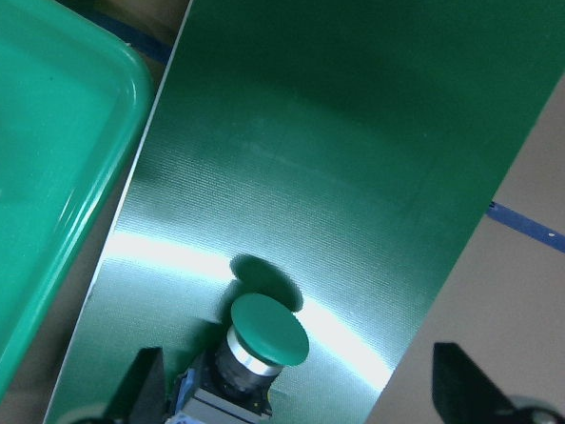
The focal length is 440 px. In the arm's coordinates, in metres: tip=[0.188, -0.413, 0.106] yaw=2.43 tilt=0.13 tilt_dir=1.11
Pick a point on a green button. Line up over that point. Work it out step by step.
Green button: at (265, 324)
Where the gripper would land: (285, 301)
Gap right in the image ≈ -0.010 m
Gap up in the image ≈ -0.004 m
Image right, in the arm's axes = (cos(yaw), sin(yaw)) = (cos(2.43), sin(2.43)) = (-0.757, 0.653)
Image up, in the arm's axes = (-sin(yaw), cos(yaw)) = (-0.653, -0.757)
Move = gap right · image right + gap up · image up = -0.010 · (-0.757, 0.653) + (-0.004) · (-0.653, -0.757) = (0.010, -0.004) m
Goal = tip + move = (0.188, -0.413) + (0.010, -0.004) = (0.198, -0.417) m
Distance to move = √(0.010² + (-0.004)²) = 0.011 m
Lined up before the move (within 0.02 m)? 0.011 < 0.02, so yes
